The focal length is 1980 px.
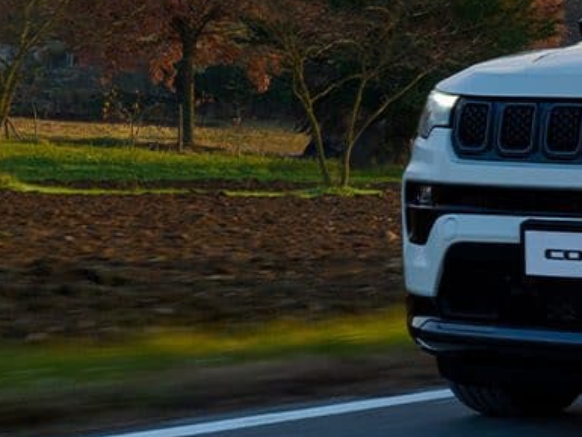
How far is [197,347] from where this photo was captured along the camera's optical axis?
9.53 meters

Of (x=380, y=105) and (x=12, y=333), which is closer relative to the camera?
(x=12, y=333)

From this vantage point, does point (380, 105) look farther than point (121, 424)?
Yes

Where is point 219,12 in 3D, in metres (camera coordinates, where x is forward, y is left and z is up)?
(61.08, 2.15, 6.28)

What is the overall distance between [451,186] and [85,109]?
64814mm

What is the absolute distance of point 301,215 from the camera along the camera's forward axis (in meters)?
30.3

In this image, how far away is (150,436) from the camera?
6.38m

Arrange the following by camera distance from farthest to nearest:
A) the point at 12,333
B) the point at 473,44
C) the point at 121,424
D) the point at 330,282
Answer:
the point at 473,44 > the point at 330,282 > the point at 12,333 > the point at 121,424

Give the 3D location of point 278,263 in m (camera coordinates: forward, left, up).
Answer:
(19.08, 0.11, -0.43)

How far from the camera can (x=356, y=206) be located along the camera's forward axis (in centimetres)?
3487

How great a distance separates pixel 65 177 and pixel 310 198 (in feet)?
27.1

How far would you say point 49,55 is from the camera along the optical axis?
45.4 meters

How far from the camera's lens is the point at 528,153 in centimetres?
590

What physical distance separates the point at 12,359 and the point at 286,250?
12849 mm

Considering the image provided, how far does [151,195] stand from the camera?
3629 cm

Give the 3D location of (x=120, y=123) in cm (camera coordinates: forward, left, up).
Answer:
(6806, 571, 323)

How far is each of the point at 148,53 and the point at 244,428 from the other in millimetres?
56335

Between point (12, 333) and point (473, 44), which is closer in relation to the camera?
point (12, 333)

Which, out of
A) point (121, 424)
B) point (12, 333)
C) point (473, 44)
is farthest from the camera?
point (473, 44)

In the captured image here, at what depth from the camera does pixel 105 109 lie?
65.0 m

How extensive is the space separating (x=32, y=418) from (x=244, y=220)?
21597 mm

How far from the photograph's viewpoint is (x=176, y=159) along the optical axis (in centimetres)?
5335

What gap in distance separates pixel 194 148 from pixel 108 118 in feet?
31.9
